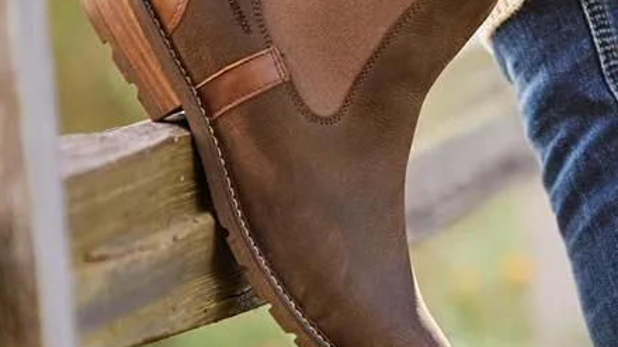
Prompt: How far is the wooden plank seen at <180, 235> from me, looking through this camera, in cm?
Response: about 115.4cm

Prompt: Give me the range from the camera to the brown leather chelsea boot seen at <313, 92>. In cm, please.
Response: about 117.6cm

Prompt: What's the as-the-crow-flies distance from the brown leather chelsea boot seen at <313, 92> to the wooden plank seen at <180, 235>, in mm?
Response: about 97mm

